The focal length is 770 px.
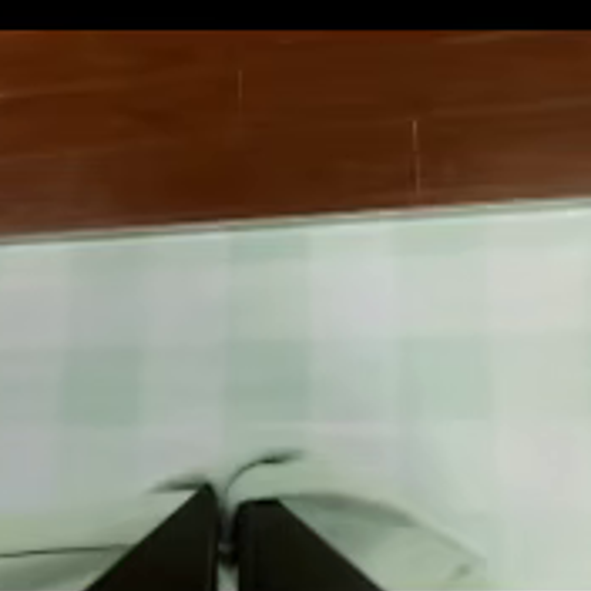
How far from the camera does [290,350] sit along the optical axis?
0.359 metres

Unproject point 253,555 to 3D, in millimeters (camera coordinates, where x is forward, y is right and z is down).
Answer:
(162, -9, 56)

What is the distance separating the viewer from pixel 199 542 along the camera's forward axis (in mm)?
150

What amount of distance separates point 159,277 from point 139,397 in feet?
0.203

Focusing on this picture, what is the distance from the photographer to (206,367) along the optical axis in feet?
1.180

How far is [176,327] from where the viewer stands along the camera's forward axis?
1.208 feet

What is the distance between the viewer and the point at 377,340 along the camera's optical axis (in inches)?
14.08

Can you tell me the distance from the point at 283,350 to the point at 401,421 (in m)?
0.062

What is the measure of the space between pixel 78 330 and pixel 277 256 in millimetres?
104

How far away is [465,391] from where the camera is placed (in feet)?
1.141

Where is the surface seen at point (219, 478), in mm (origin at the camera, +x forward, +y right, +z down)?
(344, -34, 83)

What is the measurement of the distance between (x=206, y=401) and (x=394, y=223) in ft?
0.410

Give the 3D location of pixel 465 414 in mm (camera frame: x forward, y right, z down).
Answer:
(344, 74, 53)

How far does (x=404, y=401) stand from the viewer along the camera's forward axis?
348 millimetres

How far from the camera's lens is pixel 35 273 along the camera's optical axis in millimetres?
390

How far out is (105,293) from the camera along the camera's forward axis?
1.240 feet

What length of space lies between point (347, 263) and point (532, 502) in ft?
0.440

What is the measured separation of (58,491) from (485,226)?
237mm
